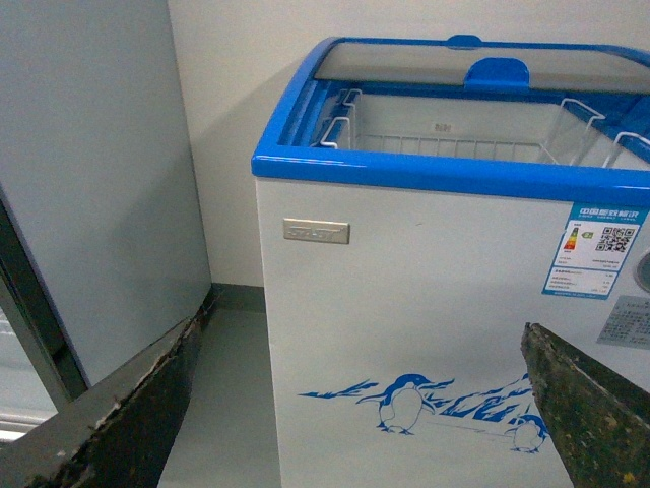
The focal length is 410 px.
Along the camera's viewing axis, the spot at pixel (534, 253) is 16 in out.
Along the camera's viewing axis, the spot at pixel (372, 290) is 18 in out.
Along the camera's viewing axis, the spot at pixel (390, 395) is 21 in out.
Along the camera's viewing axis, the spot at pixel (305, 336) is 20 in out.
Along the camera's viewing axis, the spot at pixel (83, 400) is 3 in out.
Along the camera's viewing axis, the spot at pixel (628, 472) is 3 in out.
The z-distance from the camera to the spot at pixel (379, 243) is 16 in.
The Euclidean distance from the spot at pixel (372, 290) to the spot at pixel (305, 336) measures 4 in.
